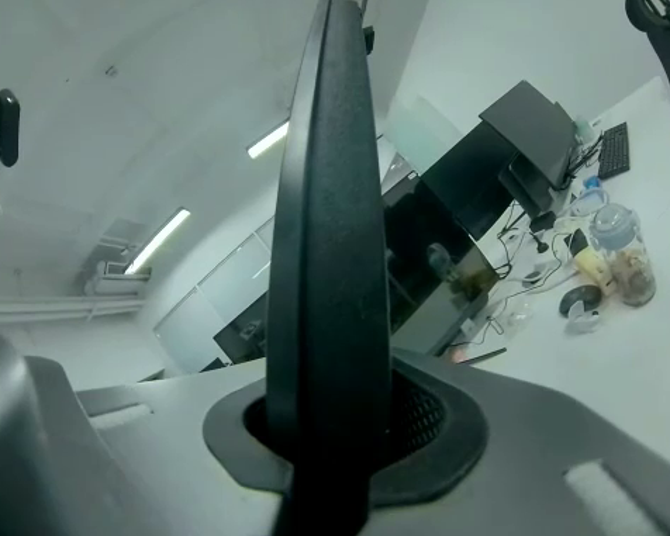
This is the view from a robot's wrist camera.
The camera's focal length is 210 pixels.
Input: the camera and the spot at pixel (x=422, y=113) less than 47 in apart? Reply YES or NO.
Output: NO
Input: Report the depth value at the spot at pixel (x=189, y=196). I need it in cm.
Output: approximately 292 cm
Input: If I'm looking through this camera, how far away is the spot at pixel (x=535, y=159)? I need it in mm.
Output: approximately 472 mm
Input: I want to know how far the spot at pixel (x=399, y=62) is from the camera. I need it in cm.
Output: approximately 197 cm
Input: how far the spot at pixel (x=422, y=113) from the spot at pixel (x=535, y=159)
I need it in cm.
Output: approximately 258 cm
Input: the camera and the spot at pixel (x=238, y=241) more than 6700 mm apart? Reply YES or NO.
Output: NO
